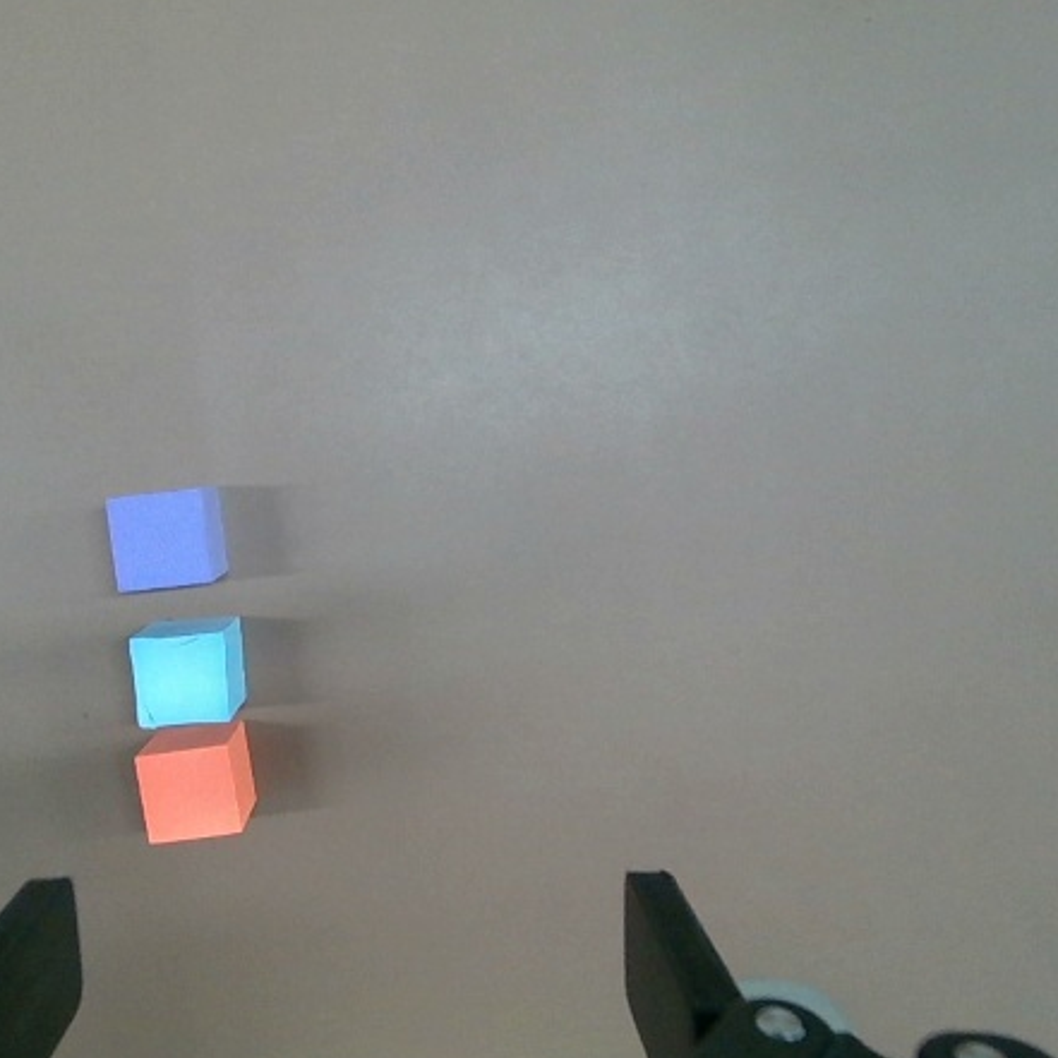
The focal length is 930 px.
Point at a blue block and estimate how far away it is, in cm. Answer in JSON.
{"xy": [185, 663], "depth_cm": 60.0}
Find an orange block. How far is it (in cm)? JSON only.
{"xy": [193, 766], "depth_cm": 60.6}
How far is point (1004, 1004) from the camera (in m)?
0.689
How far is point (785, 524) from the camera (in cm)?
64.4
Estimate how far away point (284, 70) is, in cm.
60.7
